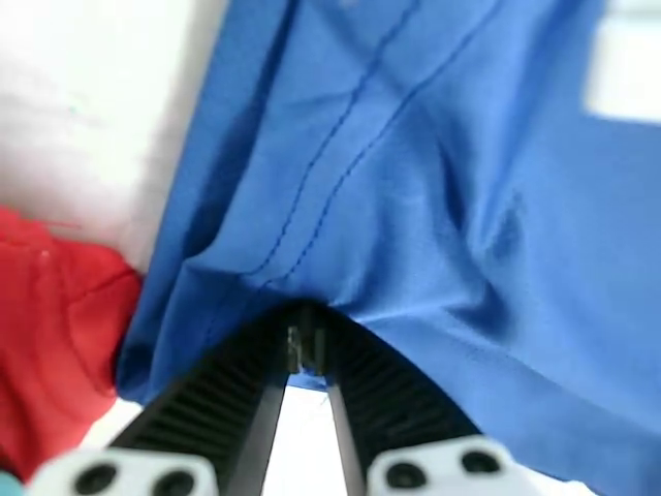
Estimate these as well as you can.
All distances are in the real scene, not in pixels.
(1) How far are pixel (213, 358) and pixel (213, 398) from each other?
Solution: 0.5 inches
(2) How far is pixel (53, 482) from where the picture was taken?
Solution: 2.8 inches
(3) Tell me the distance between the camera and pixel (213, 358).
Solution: 4.0 inches
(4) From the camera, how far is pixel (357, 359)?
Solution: 3.9 inches
